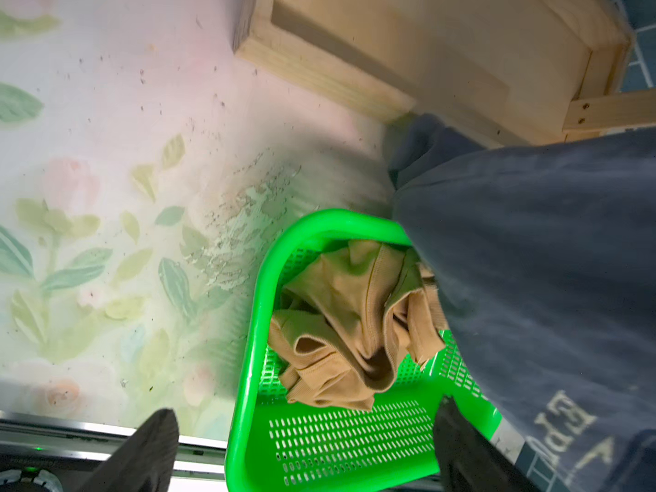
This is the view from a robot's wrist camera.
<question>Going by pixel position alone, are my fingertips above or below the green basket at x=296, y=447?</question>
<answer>above</answer>
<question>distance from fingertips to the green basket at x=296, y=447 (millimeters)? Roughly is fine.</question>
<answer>275 mm</answer>
